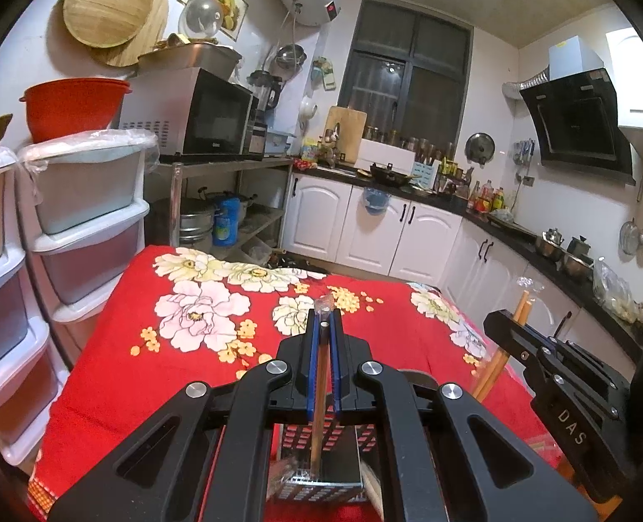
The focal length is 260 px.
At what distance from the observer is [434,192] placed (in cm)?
193.5

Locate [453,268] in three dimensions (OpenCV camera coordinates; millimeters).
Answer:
(933, 58, 1647)

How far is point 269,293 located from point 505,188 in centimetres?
229.9

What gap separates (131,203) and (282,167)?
125.5 cm

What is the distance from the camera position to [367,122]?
2069 mm

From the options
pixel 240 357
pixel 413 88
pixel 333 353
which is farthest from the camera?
pixel 413 88

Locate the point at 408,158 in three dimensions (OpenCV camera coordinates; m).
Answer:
(0.758, -0.888, 2.018)

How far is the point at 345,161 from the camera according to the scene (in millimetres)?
2079

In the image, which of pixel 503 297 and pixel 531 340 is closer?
pixel 531 340

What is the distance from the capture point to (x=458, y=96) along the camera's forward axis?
1791mm

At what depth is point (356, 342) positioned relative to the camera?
0.096 m

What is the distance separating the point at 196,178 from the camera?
1.197m

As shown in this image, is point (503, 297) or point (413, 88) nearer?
point (503, 297)

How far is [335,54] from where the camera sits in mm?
1731

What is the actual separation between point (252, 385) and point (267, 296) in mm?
406

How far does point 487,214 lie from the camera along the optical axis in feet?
4.852

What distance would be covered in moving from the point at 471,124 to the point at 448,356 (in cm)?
226.9
